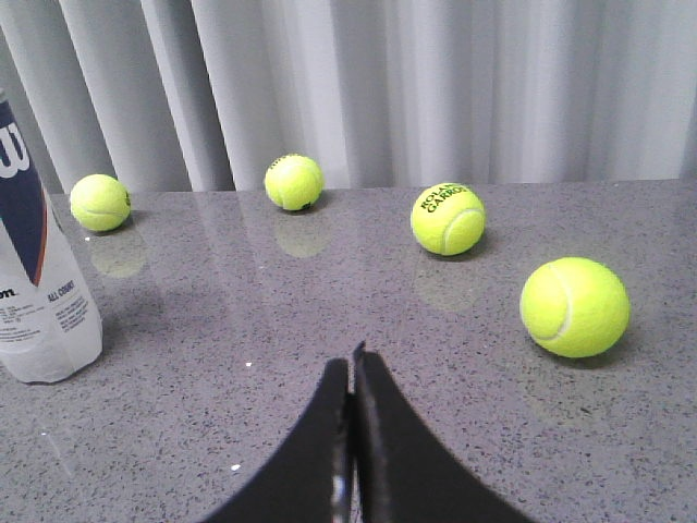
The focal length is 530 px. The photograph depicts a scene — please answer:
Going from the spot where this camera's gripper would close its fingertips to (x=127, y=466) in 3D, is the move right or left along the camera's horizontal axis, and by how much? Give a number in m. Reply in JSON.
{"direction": "left", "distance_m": 0.137}

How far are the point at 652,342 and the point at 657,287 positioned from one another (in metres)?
0.074

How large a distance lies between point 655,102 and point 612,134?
53mm

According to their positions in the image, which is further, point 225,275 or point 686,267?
point 225,275

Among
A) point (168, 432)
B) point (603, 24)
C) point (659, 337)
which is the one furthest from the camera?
point (603, 24)

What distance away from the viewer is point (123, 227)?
666mm

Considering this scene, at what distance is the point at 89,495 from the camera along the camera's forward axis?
12.57 inches

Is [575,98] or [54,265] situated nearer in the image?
[54,265]

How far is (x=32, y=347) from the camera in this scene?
0.391 m

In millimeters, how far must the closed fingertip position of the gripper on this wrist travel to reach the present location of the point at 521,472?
224

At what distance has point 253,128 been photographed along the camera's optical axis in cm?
70.4

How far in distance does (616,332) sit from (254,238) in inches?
14.87

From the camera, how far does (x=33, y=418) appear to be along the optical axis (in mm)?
382

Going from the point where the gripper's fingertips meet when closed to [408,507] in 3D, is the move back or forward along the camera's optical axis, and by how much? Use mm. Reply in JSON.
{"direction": "back", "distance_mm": 53}

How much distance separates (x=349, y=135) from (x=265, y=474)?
0.620 metres

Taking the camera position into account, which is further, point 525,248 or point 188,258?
point 188,258

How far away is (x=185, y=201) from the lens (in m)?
0.720

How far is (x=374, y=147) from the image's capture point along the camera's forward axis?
69.4cm

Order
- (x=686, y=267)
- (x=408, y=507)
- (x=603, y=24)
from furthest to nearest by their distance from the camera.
(x=603, y=24) > (x=686, y=267) > (x=408, y=507)

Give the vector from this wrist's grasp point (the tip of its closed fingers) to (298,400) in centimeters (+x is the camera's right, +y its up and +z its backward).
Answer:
(-3.5, -7.1, -25.0)

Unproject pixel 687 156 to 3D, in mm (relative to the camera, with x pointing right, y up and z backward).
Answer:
(377, 102, -595)

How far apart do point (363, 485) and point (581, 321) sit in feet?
0.926

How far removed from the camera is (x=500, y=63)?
0.615 metres

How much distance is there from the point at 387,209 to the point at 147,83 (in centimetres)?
36.7

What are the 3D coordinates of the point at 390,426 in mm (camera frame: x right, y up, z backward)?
(7, -28, -84)

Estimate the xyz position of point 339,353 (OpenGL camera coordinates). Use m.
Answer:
(-0.004, -0.079, -0.404)

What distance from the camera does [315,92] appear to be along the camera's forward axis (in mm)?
658
